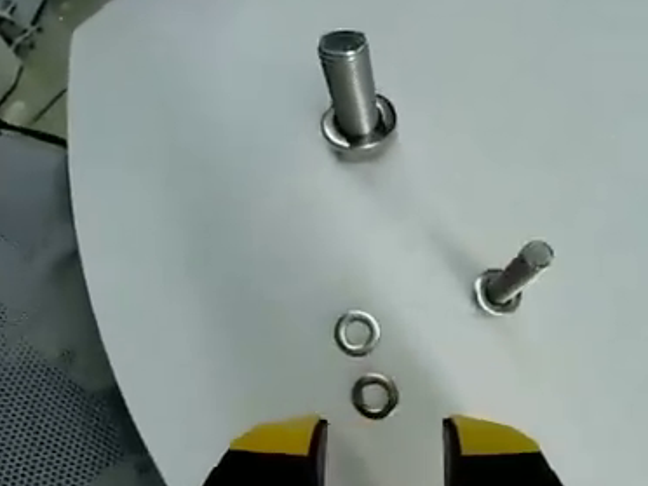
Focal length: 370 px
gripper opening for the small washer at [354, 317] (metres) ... 0.020
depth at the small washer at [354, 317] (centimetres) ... 15.8
